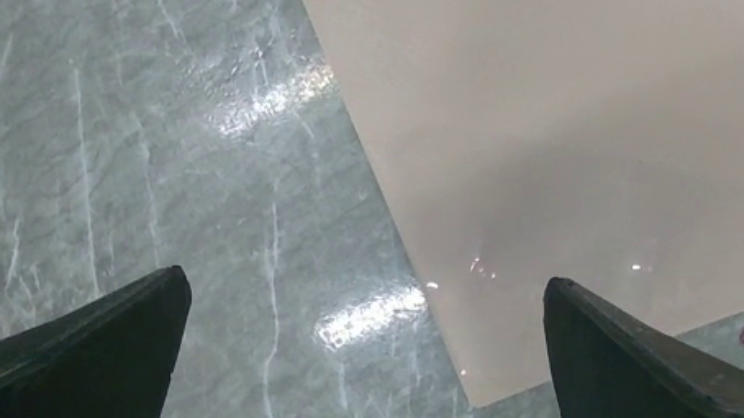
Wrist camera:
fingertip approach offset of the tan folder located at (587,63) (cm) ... 19.5
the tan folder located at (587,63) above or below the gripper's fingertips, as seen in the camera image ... above
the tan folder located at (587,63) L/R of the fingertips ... right
